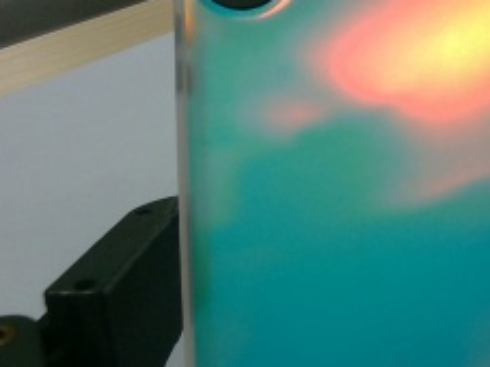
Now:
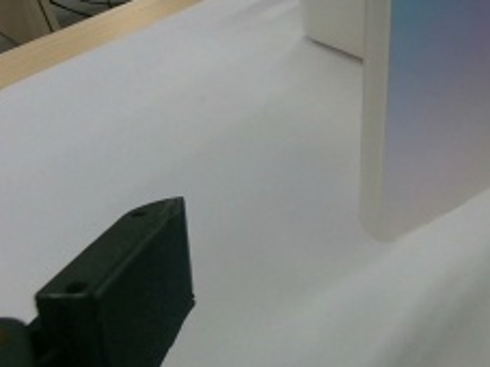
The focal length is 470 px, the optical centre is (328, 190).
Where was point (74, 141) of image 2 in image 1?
hidden
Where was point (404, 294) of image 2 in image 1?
out of view
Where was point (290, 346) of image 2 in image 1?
hidden
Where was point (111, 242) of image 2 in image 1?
on the gripper
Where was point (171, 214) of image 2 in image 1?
on the gripper
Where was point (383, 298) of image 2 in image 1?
out of view
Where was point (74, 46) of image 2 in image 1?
out of view
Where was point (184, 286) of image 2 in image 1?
on the gripper
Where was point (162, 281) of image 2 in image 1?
on the gripper
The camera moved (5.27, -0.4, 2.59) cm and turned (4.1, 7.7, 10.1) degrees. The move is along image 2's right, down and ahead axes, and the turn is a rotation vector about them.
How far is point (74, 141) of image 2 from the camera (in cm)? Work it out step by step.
In image 1: hidden, so can't triangulate
Estimated depth ≈ 29.3 cm
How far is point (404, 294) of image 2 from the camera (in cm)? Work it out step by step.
In image 1: out of view, so can't triangulate
Estimated depth ≈ 21.8 cm
